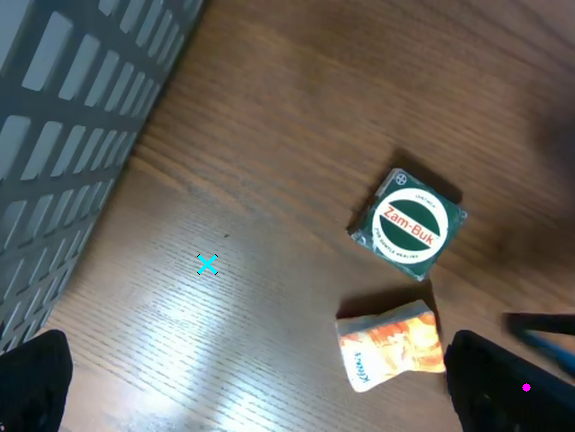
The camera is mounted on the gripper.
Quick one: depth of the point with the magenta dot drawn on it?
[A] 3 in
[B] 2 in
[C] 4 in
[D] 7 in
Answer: A
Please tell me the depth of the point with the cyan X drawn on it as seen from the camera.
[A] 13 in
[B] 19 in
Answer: A
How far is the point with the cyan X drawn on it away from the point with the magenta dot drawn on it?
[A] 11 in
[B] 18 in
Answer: A
